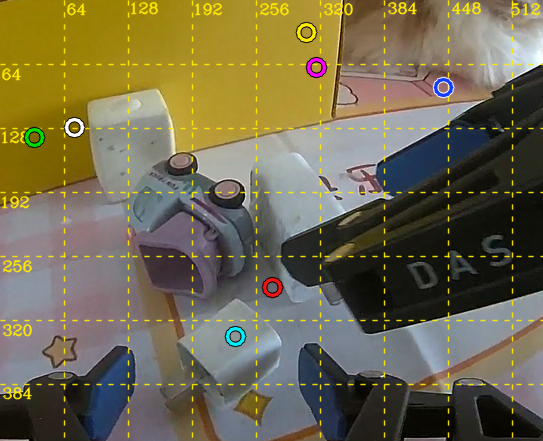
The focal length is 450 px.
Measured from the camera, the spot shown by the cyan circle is 15.1 centimetres away.
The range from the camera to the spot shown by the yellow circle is 25.1 centimetres.
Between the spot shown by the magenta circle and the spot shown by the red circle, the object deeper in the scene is the spot shown by the magenta circle.
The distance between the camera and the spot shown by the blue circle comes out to 36.2 centimetres.
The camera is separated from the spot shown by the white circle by 22.8 centimetres.
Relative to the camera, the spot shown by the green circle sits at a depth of 22.0 centimetres.
